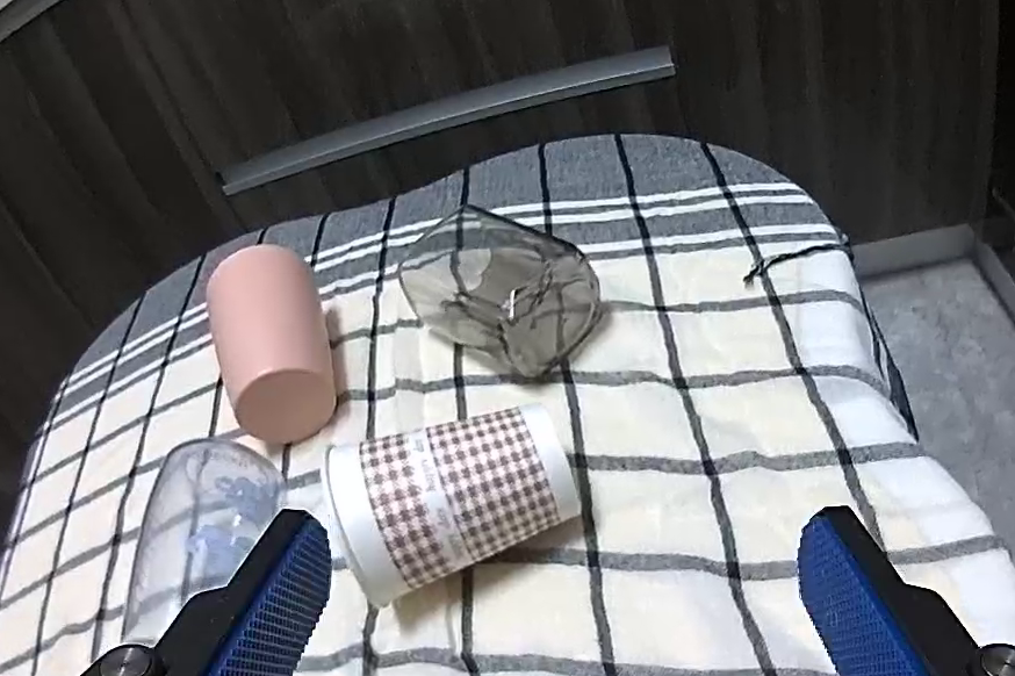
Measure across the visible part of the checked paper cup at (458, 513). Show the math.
Actual size ≈ 5.6 cm
Opposite edges: (430, 428), (474, 562)
Size in the image = sqrt((474 - 430)^2 + (562 - 428)^2) = 141 px
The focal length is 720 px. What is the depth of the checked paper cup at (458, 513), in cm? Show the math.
Depth = focal length * actual size / size in the image = 720 * 5.6 / 141 = 28.6 cm
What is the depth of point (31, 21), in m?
0.657
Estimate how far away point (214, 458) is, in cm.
29.3
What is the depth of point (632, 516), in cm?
29.6
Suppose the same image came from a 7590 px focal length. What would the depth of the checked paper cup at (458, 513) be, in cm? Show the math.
Depth = focal length * actual size / size in the image = 7590 * 5.6 / 141 = 301.4 cm
